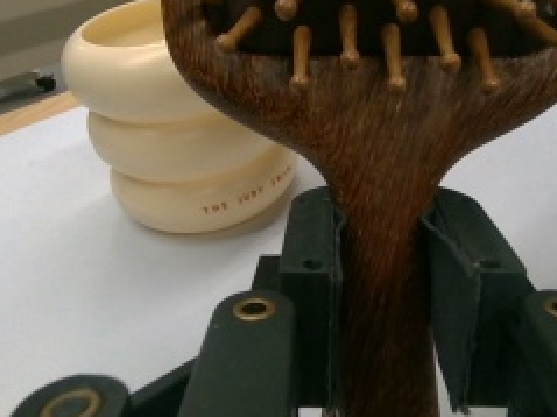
Operator: Tell me the distance from the viewpoint to the bowl near (161, 119).
Robot: 22.5 cm or so.
Operator: At what distance from the camera does the spot at (464, 59) appear?
Robot: I'd estimate 8.1 cm.
Operator: What's the camera's distance to the spot at (546, 166)?
Robot: 27.3 cm, roughly.
Operator: Checking: how far is the spot at (553, 271) from my camera right now?
Robot: It's 21.3 cm away.
Operator: Am I right that the spot at (264, 15) is closer to the camera than the spot at (213, 119), or not?
Robot: yes
Operator: If you stretched a string from the spot at (546, 166) straight to the bowl near (161, 119), how long would it be?
Robot: My estimate is 20.8 cm.
Operator: The spot at (495, 308) is how far from the camera?
Robot: It's 7.2 cm away.
